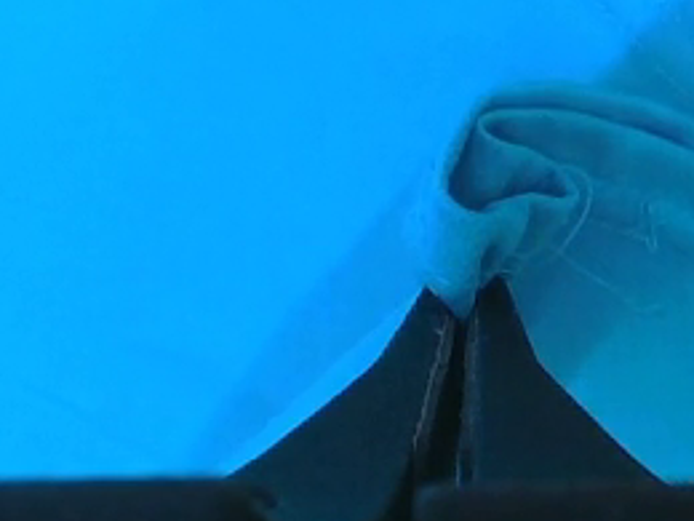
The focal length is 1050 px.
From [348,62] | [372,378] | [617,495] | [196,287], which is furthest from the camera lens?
[196,287]

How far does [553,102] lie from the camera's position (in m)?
0.196

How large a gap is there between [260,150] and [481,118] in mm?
49

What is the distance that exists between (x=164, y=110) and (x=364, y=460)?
0.506 feet

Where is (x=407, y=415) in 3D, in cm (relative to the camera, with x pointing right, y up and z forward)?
(0.6, -1.4, 9.6)

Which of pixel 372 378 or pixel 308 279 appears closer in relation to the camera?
pixel 372 378

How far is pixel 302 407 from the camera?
0.232 m

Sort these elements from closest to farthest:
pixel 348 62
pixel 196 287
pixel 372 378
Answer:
pixel 372 378 < pixel 348 62 < pixel 196 287

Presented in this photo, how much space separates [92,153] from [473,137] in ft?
0.284

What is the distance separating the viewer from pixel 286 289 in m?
0.227

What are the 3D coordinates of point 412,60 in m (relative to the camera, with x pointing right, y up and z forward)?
(0.013, 0.040, 0.206)

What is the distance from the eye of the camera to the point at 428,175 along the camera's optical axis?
0.683ft

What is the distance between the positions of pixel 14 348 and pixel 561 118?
138 mm

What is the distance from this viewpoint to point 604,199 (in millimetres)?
196

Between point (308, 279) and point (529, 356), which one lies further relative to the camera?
point (308, 279)

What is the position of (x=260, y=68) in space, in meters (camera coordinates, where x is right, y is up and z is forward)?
(-0.017, 0.040, 0.218)

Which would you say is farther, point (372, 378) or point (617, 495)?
point (372, 378)

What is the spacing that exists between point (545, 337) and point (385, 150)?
49mm

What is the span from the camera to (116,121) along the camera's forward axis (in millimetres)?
232

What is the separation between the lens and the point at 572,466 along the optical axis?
0.082 metres

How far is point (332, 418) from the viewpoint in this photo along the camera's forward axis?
9.8cm

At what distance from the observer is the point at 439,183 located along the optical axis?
0.644 ft

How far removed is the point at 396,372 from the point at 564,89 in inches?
4.07
